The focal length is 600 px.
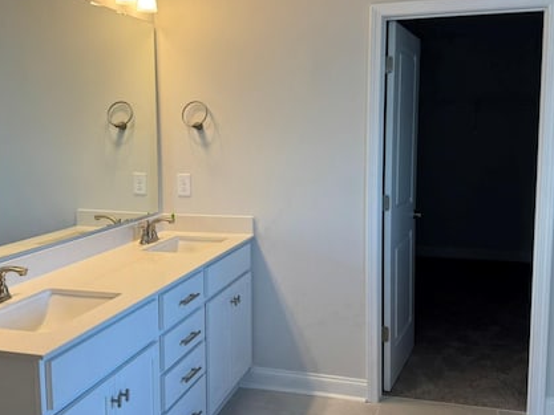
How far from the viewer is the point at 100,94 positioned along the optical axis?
2909mm

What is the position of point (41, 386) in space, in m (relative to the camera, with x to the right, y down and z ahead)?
(-0.65, 0.50, 1.65)

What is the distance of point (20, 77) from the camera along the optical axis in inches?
93.4

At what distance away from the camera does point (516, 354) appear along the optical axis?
13.0 ft

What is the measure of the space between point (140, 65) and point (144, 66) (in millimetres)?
40

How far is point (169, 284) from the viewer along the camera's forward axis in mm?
2372

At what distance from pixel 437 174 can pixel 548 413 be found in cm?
385

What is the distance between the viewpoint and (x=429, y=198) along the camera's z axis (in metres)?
6.69

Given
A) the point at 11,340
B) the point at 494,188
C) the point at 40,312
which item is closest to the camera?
the point at 11,340

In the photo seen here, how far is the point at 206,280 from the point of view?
2777mm

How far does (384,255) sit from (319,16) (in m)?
1.33

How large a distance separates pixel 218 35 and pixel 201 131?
544mm

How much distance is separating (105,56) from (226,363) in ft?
5.45

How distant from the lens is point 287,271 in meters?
3.35

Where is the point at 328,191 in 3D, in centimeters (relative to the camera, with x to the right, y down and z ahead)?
(28, -9, 322)

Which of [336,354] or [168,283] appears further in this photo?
[336,354]

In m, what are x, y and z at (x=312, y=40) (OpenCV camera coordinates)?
(0.19, -0.89, 3.15)

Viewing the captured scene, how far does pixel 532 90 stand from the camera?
616cm

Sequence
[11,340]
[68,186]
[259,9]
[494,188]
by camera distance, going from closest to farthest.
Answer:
[11,340]
[68,186]
[259,9]
[494,188]

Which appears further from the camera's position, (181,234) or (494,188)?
(494,188)

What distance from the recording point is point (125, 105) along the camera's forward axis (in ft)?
10.1

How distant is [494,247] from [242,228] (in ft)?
13.5
